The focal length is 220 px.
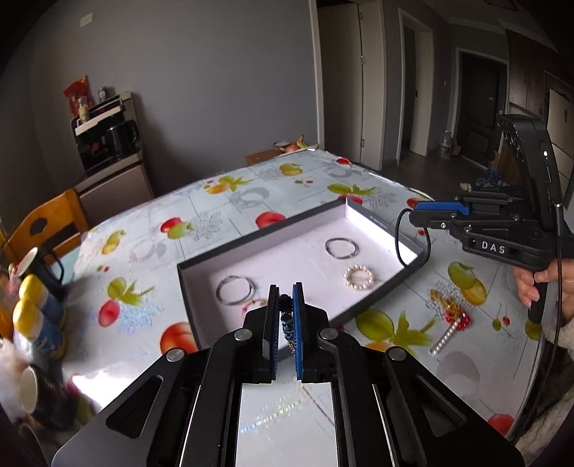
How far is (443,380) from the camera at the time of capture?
0.514ft

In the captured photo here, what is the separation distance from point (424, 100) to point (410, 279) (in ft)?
10.742

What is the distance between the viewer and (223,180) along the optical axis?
0.555 meters

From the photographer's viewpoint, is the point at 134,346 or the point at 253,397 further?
the point at 134,346

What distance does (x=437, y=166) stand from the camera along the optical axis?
2.375 metres

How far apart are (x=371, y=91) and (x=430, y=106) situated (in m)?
1.197

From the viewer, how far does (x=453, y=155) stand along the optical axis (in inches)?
107.33

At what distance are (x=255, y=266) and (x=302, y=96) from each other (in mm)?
1542

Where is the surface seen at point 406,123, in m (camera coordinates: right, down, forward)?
(1.714, -1.647, 2.542)

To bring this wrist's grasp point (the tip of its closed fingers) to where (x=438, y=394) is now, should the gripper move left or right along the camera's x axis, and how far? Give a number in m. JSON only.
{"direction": "right", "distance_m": 0.046}

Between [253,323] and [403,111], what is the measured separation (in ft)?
9.105

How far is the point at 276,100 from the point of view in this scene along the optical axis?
1.321 m

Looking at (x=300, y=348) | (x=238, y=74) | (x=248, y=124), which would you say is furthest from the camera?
(x=248, y=124)

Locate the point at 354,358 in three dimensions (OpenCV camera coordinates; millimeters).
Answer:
(23, 41, 65)

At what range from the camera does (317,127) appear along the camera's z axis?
63.40 inches

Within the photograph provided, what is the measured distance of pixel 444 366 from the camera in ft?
0.554

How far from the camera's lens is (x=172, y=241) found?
1.238ft

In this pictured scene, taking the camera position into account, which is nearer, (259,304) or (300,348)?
(300,348)

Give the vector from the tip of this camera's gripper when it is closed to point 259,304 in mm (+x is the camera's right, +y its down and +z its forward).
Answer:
(-35, 47, 134)

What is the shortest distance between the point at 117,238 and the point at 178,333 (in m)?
0.327

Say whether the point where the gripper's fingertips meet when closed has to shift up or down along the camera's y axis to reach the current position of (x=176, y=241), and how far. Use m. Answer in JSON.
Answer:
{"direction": "up", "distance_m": 0.028}

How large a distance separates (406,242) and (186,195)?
1.626ft

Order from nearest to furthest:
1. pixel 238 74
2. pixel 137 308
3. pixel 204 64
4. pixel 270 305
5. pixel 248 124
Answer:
1. pixel 270 305
2. pixel 137 308
3. pixel 204 64
4. pixel 238 74
5. pixel 248 124

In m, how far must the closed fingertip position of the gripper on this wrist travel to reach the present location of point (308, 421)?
0.142

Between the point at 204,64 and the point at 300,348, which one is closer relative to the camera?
the point at 300,348

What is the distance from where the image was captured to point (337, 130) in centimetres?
212.8

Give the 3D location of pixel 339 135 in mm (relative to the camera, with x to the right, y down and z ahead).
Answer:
(572, -1106, 2181)
